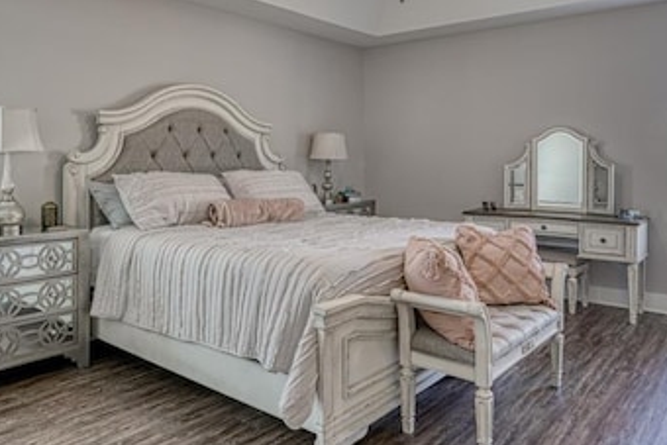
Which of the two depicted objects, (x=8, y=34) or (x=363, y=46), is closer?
(x=8, y=34)

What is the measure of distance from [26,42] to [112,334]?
1913mm

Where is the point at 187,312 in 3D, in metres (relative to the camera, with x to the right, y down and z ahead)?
(-0.74, 0.44, 2.94)

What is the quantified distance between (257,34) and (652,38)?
3293 millimetres

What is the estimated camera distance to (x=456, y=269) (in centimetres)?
264

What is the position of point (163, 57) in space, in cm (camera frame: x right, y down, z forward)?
(-132, -128, 431)

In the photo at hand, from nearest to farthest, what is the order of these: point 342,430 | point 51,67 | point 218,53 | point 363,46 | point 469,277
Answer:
point 342,430, point 469,277, point 51,67, point 218,53, point 363,46

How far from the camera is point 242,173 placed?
4.51m

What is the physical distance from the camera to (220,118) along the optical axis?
15.4 feet

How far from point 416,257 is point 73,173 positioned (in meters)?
2.41

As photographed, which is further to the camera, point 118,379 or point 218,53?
point 218,53

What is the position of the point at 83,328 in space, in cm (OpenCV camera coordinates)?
(-150, 62, 347)

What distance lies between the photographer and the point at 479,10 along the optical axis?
5028 mm

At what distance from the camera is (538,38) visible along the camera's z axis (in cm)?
527

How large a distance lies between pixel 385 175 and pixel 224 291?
389 centimetres

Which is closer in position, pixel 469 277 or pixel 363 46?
pixel 469 277

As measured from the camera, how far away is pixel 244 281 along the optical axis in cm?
270

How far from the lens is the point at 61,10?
364 centimetres

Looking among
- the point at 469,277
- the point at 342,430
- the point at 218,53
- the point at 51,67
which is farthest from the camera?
the point at 218,53

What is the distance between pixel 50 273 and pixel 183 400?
1.07 m

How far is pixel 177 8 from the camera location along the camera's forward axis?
436 cm

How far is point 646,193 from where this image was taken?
16.2 feet

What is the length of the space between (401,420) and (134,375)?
5.19 feet
